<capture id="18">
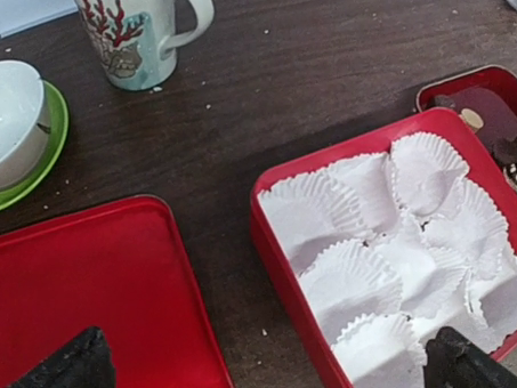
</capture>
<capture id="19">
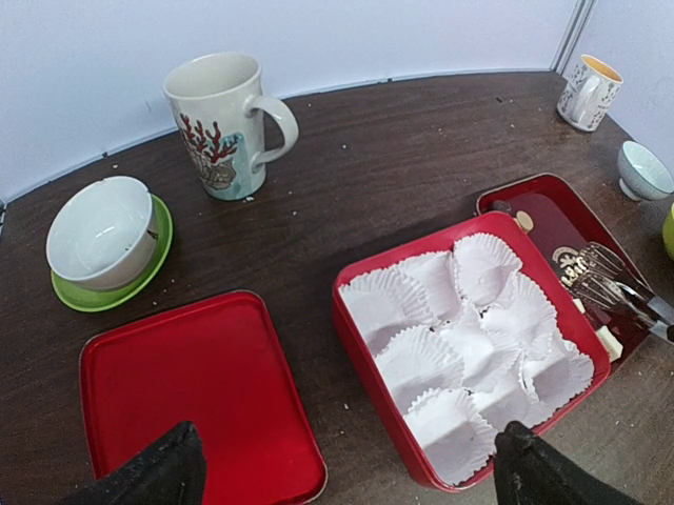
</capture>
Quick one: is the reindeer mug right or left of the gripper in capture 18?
Left.

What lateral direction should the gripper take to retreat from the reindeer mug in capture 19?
Right.

